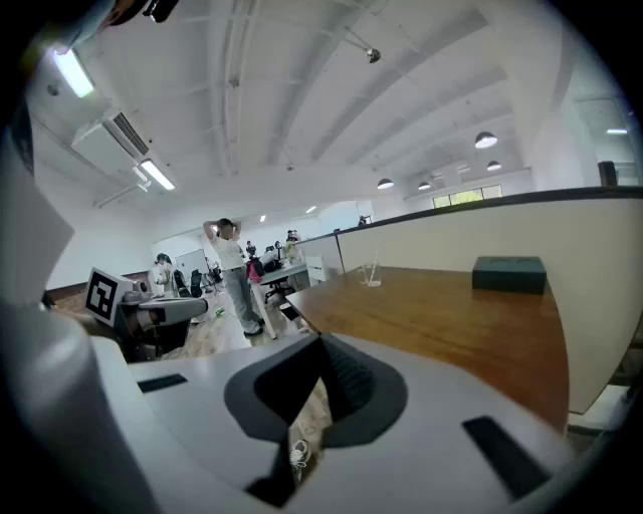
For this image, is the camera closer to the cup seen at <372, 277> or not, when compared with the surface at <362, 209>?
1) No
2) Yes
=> 2
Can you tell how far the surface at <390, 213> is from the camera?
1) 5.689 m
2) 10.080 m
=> 1
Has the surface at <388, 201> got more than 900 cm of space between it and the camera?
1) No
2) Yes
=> 1
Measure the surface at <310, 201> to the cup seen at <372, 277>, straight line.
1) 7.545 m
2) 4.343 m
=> 2
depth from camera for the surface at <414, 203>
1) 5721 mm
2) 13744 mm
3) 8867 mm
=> 1
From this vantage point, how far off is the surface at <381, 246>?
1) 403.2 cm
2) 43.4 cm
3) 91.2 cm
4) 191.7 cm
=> 3
